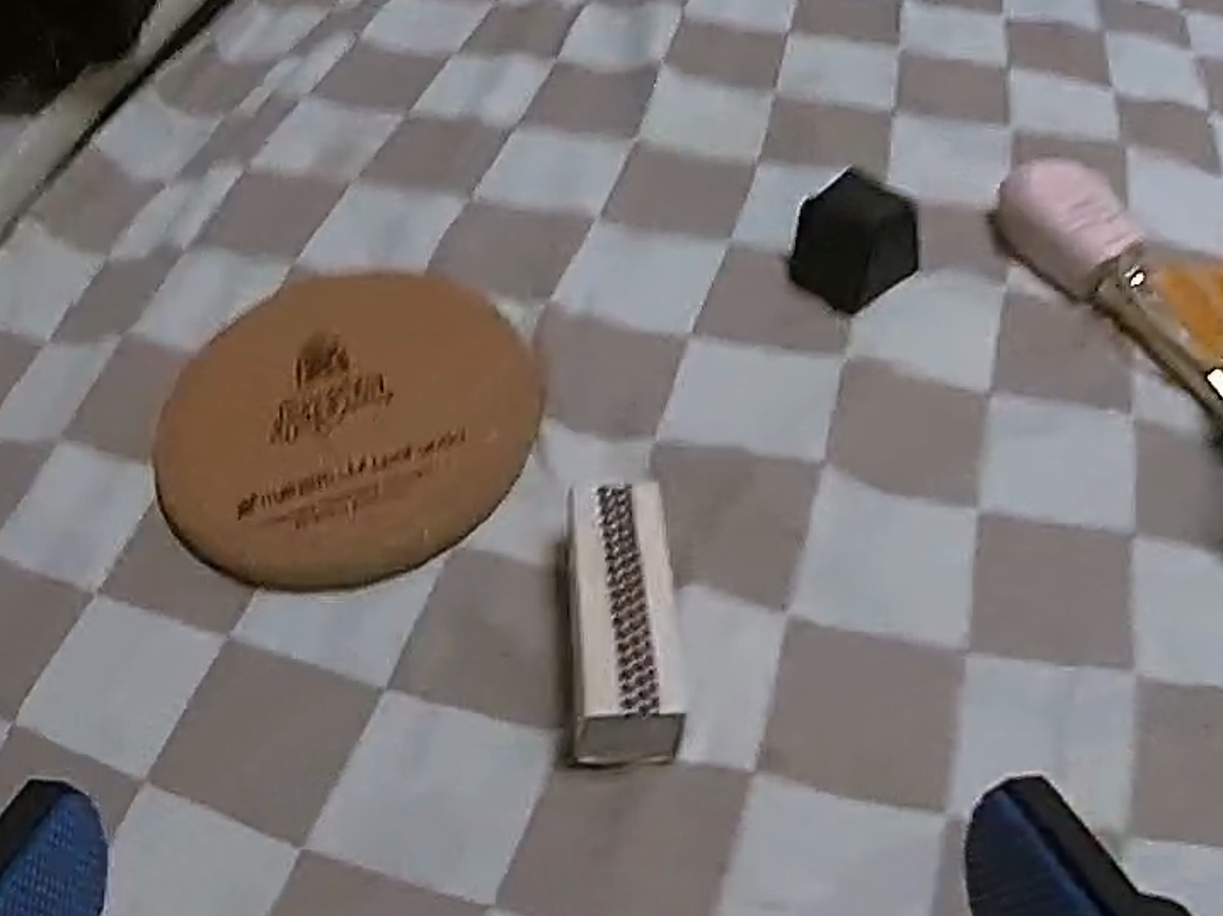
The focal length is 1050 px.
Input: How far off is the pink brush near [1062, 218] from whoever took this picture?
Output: 25.3 centimeters.
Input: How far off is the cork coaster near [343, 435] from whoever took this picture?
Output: 24.5 centimeters.
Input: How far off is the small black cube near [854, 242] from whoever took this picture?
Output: 25.4 centimeters.
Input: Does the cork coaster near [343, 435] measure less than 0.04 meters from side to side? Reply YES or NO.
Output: NO.
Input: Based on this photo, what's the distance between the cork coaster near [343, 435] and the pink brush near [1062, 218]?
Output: 19.9 centimeters.
